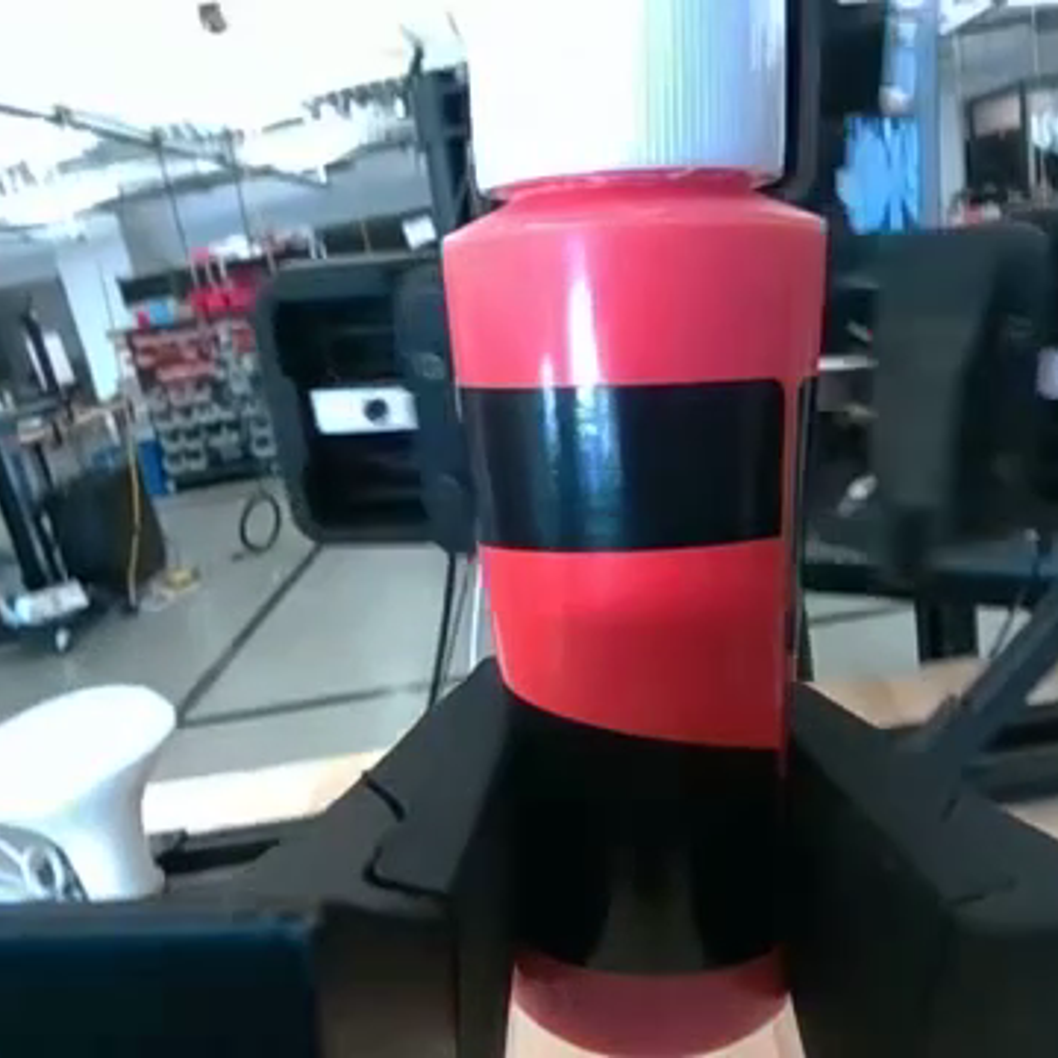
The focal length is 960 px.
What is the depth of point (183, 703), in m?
3.057
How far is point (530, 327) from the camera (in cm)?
7.7
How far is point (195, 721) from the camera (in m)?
2.919
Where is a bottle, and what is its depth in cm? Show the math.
Location: (633, 442)
Edges: (480, 527), (794, 527)
Size in the image = 794 - 480 = 314 px
Real size ≈ 2.7 cm
Depth = focal length · real size / size in the image = 960 · 2.7 / 314 = 8.3 cm
